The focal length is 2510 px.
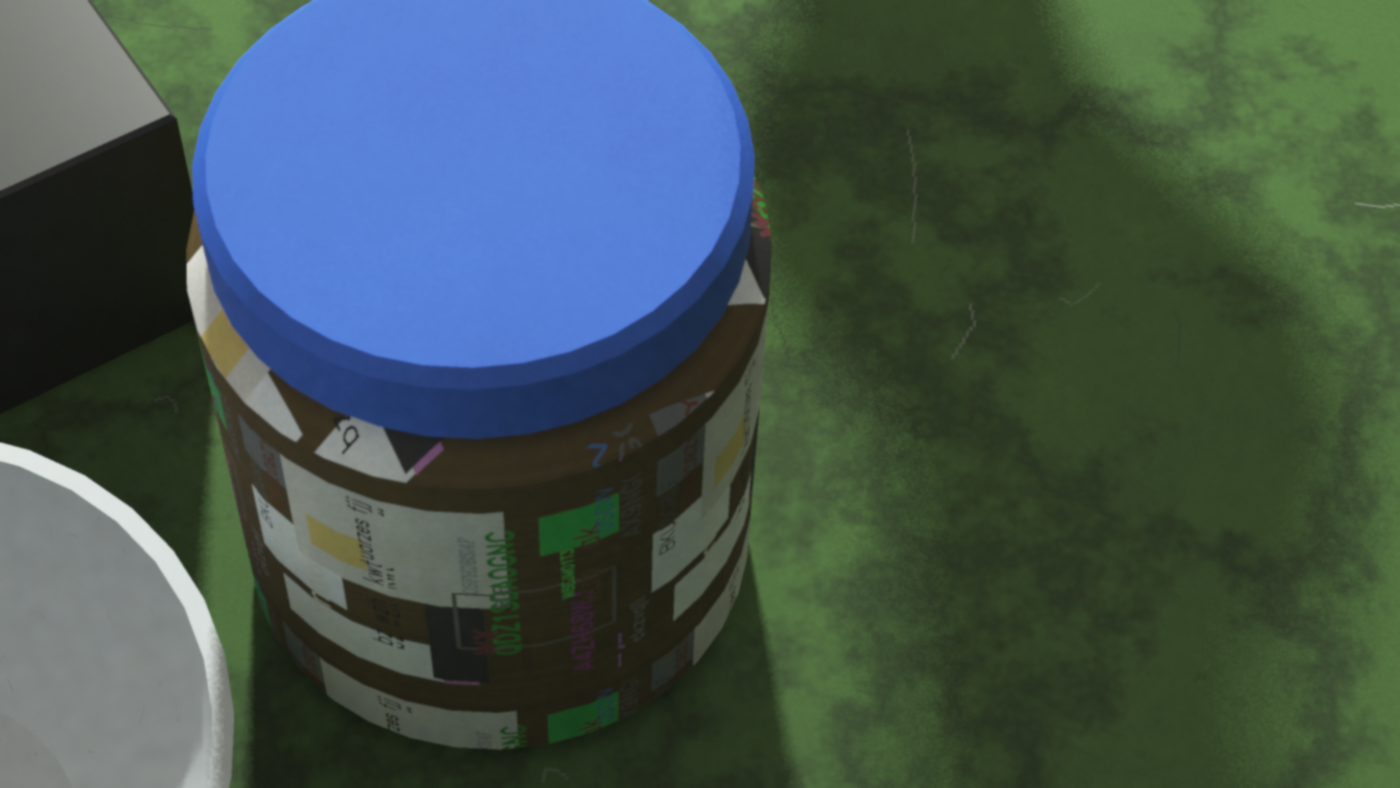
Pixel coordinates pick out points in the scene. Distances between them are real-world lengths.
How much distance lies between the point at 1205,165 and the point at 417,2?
0.589ft

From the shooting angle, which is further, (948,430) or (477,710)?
(948,430)

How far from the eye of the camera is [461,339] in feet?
1.041

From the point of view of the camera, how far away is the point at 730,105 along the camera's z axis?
341 mm

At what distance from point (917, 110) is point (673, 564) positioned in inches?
5.61

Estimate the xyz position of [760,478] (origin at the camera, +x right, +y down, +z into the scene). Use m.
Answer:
(0.010, 0.014, 0.426)

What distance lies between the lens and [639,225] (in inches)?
12.94

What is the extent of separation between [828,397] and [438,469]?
0.403ft

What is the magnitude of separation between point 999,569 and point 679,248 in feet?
0.378

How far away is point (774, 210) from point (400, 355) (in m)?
0.156

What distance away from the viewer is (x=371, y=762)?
39.4 cm

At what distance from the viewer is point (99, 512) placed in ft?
1.227

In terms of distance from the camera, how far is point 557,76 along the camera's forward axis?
1.126ft

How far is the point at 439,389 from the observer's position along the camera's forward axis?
0.316 m

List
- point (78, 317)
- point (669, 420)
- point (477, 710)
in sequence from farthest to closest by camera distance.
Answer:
point (78, 317) → point (477, 710) → point (669, 420)

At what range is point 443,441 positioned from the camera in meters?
0.327

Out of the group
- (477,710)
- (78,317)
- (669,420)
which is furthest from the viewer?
(78,317)

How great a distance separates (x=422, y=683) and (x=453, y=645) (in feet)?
0.047

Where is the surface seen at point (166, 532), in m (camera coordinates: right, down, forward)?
(-0.089, 0.023, 0.417)

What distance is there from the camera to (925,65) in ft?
1.580

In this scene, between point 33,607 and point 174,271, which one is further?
point 174,271

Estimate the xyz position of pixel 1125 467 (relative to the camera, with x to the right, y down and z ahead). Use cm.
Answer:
(7.3, 1.3, 43.0)
